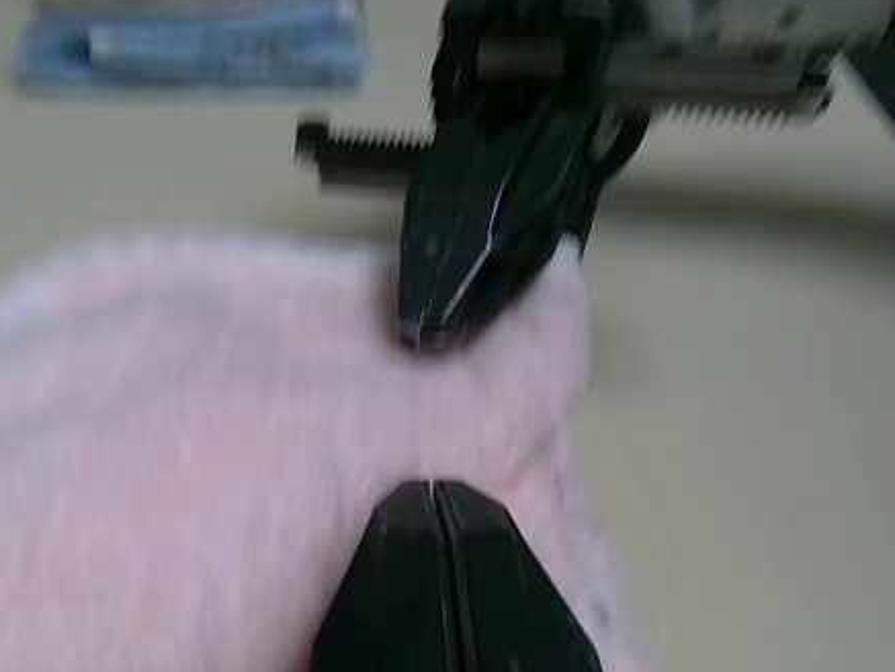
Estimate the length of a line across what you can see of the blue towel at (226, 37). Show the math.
Real size ≈ 16.8 cm
Edge pixels: (23, 37), (363, 37)
Size in pixels = 363 - 23 = 340 px
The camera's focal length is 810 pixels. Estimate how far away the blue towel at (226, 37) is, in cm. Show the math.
Distance = focal length * real size / size in pixels = 810 * 16.8 / 340 = 40.0 cm
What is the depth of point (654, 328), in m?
0.253
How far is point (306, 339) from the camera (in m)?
0.151
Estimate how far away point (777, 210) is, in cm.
31.8
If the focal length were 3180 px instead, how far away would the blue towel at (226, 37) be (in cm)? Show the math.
Distance = focal length * real size / size in pixels = 3180 * 16.8 / 340 = 157.1 cm
